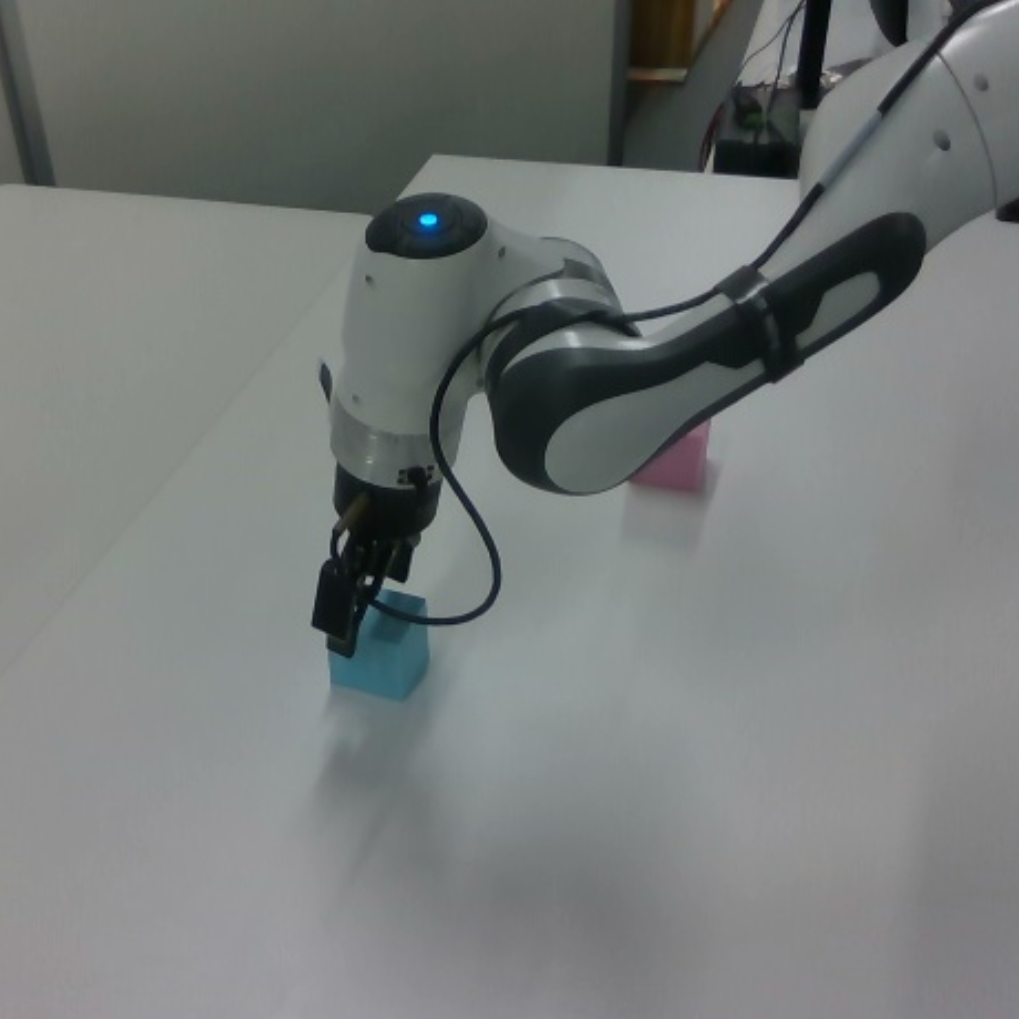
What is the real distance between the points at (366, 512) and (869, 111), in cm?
39.0
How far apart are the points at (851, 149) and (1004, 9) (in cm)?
11.7
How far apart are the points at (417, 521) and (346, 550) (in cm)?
5.6
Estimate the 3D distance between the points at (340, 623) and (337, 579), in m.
0.037
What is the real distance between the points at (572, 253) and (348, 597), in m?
0.272
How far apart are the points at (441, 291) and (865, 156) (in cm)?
24.4
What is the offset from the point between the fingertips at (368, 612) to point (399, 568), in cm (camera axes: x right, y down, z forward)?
2.4, -3.3, 1.8
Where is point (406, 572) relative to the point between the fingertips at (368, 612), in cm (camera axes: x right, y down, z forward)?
3.0, -3.0, 1.8
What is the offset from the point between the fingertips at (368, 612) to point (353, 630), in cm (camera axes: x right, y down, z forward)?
-1.2, 0.9, -5.8
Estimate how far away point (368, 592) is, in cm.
95.9
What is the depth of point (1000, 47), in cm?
74.1
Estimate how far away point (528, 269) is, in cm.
80.9
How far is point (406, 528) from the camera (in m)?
0.922
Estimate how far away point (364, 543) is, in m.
0.932
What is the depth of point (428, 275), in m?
0.773
